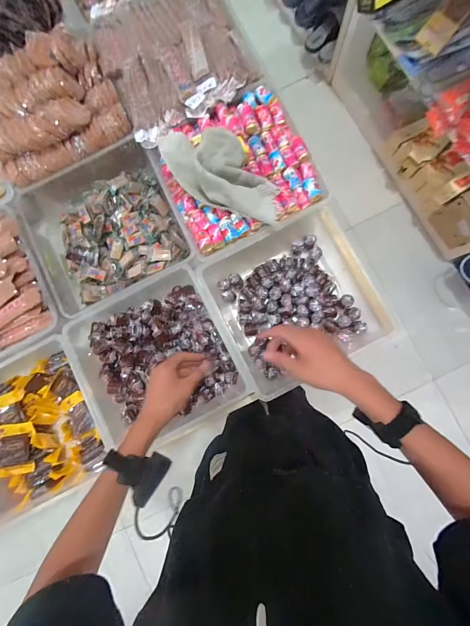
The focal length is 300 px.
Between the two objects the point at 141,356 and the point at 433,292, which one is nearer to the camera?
the point at 141,356

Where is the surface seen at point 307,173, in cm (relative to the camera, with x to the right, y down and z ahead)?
(14.4, -27.6, 59.4)

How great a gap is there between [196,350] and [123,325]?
0.170m

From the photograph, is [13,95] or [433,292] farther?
[433,292]

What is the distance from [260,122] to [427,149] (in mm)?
800

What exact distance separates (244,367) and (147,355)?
0.752 ft

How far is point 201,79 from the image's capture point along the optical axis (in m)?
0.570

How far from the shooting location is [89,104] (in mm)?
579

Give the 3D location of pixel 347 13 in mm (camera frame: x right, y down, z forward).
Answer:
(381, -1018, 1022)

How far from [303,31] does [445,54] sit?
0.599 meters

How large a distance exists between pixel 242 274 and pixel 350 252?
774 millimetres

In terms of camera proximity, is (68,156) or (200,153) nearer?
(200,153)

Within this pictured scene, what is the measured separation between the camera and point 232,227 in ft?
1.903

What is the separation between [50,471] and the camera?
641mm

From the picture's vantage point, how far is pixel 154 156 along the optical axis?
0.604 m

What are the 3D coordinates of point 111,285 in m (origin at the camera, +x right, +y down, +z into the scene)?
(-0.266, -0.059, 0.647)

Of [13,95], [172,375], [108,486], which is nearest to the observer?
[108,486]

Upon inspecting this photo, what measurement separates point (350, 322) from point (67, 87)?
711 mm

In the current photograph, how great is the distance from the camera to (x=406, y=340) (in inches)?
50.14

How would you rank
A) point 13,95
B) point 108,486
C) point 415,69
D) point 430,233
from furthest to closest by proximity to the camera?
point 430,233
point 415,69
point 13,95
point 108,486

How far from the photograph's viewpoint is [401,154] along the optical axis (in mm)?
1133

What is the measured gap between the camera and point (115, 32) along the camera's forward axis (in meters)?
0.588

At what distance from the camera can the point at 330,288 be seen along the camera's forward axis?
679mm
